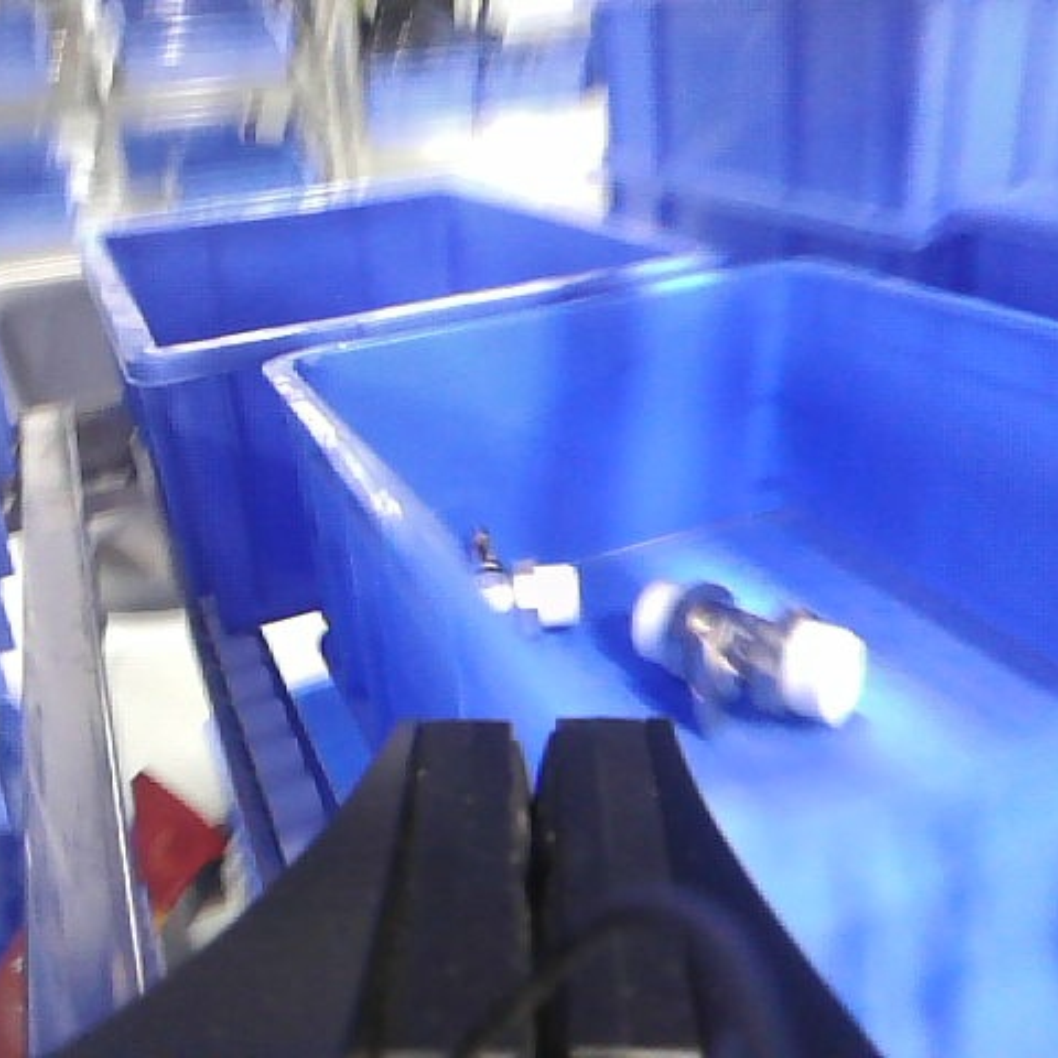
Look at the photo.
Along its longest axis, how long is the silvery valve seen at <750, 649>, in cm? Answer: Best guess, 10.6 cm.
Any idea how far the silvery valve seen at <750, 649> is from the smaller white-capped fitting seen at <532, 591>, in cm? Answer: About 12.7 cm, straight-line.
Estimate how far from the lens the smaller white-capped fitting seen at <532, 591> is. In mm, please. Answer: The smaller white-capped fitting seen at <532, 591> sits about 560 mm away.
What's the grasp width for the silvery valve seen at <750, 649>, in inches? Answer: About 1.6 in across.
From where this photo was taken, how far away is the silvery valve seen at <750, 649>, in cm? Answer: The camera is 47.6 cm from the silvery valve seen at <750, 649>.
